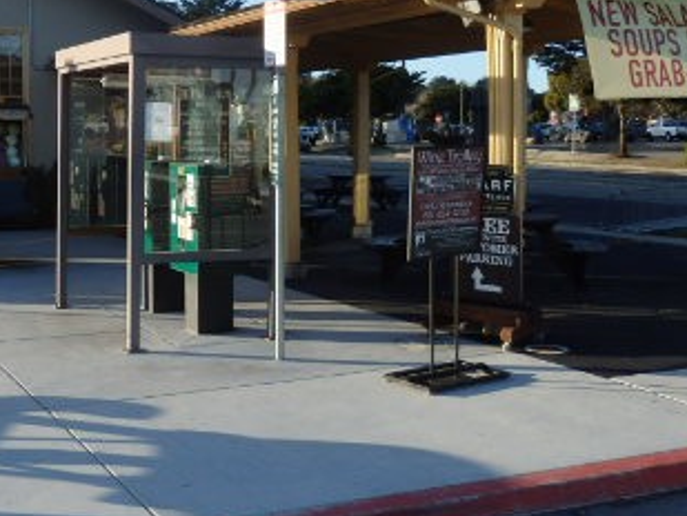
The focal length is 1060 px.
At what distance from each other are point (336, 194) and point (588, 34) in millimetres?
11165

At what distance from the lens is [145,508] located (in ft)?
16.2

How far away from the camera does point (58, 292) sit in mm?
9786

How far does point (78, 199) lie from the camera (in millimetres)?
9983

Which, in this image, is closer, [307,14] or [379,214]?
[307,14]

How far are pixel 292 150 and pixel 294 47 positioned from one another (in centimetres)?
116

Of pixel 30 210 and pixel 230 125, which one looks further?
pixel 30 210

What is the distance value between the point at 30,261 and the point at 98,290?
2.66 metres

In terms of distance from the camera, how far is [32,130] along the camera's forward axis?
1693 centimetres

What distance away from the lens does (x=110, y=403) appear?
261 inches

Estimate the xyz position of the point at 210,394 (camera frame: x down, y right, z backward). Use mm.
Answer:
(884, -870, -6912)

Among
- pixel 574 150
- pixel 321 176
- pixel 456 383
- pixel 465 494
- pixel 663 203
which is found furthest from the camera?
pixel 574 150

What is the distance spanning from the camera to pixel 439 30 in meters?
12.9

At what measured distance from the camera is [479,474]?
560cm

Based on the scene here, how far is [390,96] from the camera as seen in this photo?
61385 millimetres

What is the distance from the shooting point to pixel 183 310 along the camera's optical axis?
9998 millimetres

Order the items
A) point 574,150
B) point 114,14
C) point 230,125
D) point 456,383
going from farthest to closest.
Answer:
point 574,150 > point 114,14 > point 230,125 > point 456,383

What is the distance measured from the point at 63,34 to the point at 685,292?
1075 cm

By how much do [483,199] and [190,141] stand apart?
8.00ft

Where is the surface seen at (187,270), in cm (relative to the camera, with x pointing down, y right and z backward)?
(10, -130, -880)

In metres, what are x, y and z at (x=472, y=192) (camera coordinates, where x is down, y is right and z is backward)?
(-0.48, 0.91, -7.69)

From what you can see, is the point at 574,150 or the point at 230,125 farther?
the point at 574,150

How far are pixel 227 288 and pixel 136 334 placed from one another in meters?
1.08
